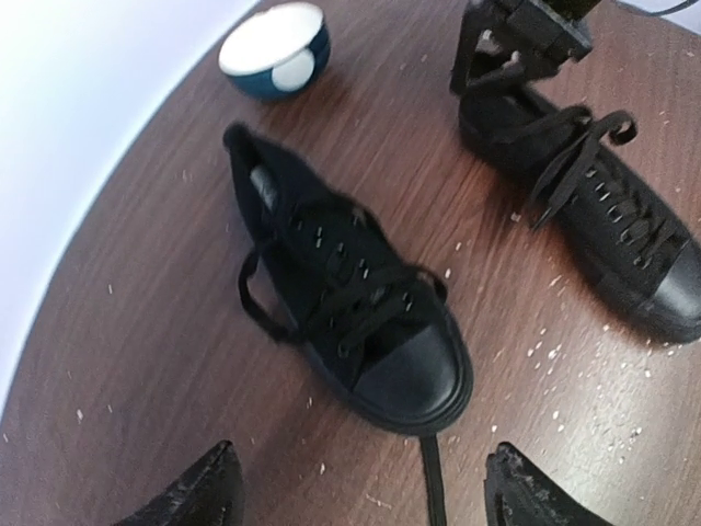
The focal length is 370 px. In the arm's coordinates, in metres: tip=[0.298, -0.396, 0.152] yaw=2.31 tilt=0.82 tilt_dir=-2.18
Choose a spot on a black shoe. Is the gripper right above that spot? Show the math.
Black shoe: pixel (633, 247)
Where the gripper would land: (407, 437)
Offset right in the image ≈ 0.146 m
Offset up in the image ≈ 0.098 m
Image right, in the arm's axes = (cos(yaw), sin(yaw)) = (cos(2.31), sin(2.31)) = (-0.674, 0.739)
Image up, in the arm's axes = (-sin(yaw), cos(yaw)) = (-0.739, -0.674)
Move = offset right × image right + offset up × image up = 0.146 × (-0.674, 0.739) + 0.098 × (-0.739, -0.674) = (-0.171, 0.042) m
New position = tip + move = (0.298, -0.396) + (-0.171, 0.042) = (0.127, -0.354) m
Distance to move = √((-0.171)² + 0.042²) = 0.176 m
Lined up (within 0.02 m)? 0.176 ≥ 0.02, so no
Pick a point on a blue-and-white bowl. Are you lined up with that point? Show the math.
Blue-and-white bowl: pixel (274, 55)
Where the gripper would land: (407, 437)
Offset right in the image ≈ -0.100 m
Offset up in the image ≈ 0.300 m
Image right, in the arm's axes = (cos(yaw), sin(yaw)) = (cos(2.31), sin(2.31)) = (-0.674, 0.739)
Image up, in the arm's axes = (-sin(yaw), cos(yaw)) = (-0.739, -0.674)
Move = offset right × image right + offset up × image up = -0.100 × (-0.674, 0.739) + 0.300 × (-0.739, -0.674) = (-0.154, -0.276) m
New position = tip + move = (0.298, -0.396) + (-0.154, -0.276) = (0.144, -0.672) m
Distance to move = √((-0.154)² + (-0.276)²) = 0.316 m
Lined up (within 0.02 m)? 0.316 ≥ 0.02, so no
